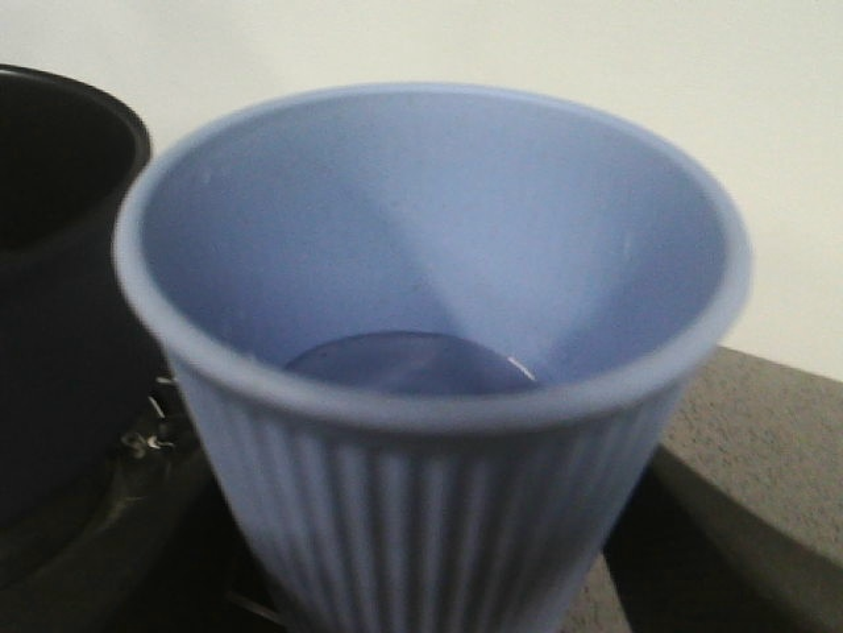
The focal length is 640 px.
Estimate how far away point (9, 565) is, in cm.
22.2
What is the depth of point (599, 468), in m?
0.08
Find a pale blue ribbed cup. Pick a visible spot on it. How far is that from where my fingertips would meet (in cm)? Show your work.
Where the fingertips would meet: at (430, 478), depth ≈ 11.7 cm
Pale blue ribbed cup: at (531, 227), depth ≈ 13.5 cm
Forward = object depth - fingertip depth = 13.5 - 11.7 = 1.8 cm
Right of the fingertips ≈ 2.1 cm
Down from the fingertips ≈ -4.8 cm
Straight-line distance = sqrt(forward^2 + right^2 + down^2) = sqrt(1.8^2 + 2.1^2 + (-4.8)^2) = 5.5 cm
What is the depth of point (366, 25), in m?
0.39
